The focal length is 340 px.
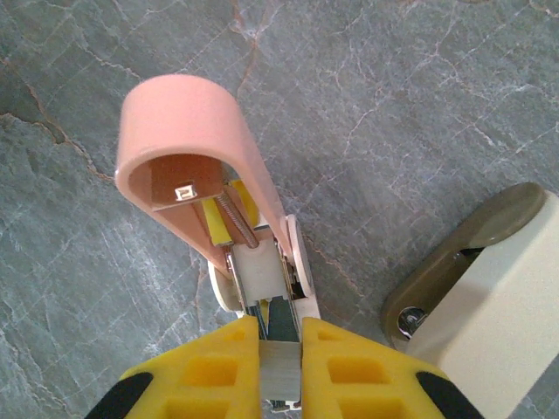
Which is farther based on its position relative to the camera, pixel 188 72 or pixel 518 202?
pixel 188 72

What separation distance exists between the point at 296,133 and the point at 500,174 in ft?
0.230

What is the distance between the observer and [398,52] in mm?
114

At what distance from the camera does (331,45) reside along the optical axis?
11.6 centimetres

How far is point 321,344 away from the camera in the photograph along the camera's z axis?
75 millimetres

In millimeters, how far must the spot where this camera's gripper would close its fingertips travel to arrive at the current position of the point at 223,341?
23

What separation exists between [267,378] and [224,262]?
0.033m

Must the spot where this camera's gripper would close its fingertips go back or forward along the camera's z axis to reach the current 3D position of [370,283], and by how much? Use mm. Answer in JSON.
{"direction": "forward", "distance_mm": 26}

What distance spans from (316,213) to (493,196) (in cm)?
5.8

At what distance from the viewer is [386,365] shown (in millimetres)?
67

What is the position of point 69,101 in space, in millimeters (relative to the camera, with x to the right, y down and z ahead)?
(-79, -39, 125)

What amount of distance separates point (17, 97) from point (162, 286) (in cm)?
9.0

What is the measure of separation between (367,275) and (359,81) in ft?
0.220

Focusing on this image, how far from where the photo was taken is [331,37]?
116 millimetres

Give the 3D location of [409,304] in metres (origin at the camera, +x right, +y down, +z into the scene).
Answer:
(0.041, 0.032, 0.110)

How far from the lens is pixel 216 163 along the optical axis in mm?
62

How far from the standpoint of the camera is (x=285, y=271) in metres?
0.101

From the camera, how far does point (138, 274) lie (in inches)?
4.99

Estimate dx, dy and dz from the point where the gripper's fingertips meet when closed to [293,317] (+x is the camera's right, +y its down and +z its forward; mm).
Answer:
(3, -2, 9)

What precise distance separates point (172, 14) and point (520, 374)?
0.149 metres

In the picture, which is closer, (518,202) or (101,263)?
(518,202)

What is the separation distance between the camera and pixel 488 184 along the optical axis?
11.5cm

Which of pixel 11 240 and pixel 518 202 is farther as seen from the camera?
pixel 11 240

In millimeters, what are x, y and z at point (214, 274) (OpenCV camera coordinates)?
(-20, 20, 100)

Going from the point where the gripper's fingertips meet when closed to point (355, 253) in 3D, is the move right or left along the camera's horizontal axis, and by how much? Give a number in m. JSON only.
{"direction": "right", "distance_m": 0.025}
